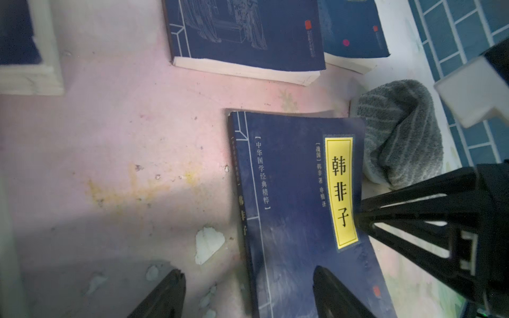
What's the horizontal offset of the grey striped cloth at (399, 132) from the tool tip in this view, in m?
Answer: right 0.168 meters
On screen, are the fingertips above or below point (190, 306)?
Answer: above
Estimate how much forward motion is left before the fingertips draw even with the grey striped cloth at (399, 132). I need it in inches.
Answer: 5.2 inches
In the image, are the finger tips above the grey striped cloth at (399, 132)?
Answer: no
